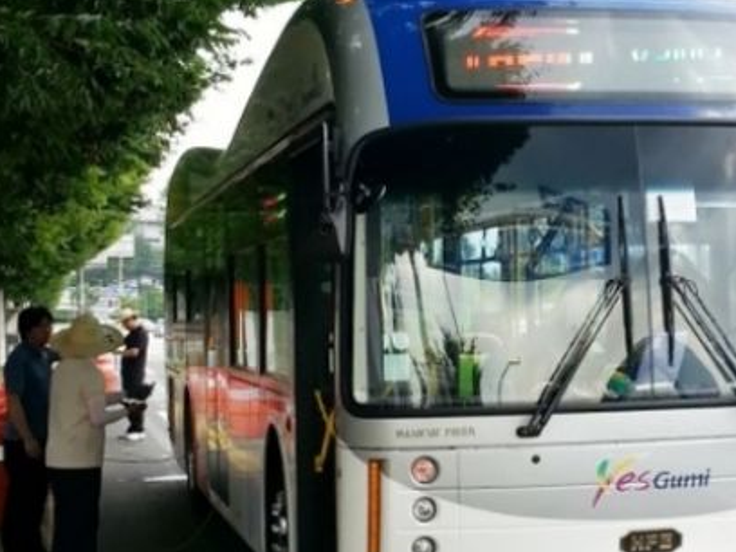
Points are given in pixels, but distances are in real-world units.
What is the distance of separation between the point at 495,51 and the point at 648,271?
1.15m

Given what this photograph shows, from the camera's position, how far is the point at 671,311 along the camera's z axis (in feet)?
20.1

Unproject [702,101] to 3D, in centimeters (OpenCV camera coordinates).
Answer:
(147, -76, 635)

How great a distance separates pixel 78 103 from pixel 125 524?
5448 millimetres

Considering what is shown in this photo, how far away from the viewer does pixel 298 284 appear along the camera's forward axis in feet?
22.4

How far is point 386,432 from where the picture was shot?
19.4 feet

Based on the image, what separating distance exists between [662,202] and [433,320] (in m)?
1.12

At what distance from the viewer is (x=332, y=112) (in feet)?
21.1

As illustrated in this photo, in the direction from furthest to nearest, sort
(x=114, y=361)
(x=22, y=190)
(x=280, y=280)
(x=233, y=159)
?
(x=114, y=361), (x=22, y=190), (x=233, y=159), (x=280, y=280)

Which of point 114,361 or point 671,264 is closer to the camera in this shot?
point 671,264

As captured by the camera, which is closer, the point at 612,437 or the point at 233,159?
the point at 612,437

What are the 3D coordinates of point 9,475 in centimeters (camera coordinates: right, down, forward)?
(-240, 134, 1001)

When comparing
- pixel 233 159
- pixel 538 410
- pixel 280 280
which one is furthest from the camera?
pixel 233 159

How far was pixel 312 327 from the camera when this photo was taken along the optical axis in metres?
6.69

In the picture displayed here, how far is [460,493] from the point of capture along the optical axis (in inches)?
233

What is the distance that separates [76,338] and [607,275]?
3619 millimetres

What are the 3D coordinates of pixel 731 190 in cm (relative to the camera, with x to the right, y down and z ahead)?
(158, -37, 630)

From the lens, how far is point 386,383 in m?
5.96

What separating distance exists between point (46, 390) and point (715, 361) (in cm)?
519

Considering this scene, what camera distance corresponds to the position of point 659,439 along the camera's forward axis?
238 inches

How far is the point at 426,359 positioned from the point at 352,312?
359 millimetres

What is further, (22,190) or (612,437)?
(22,190)

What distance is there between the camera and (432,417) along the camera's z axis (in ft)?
19.4
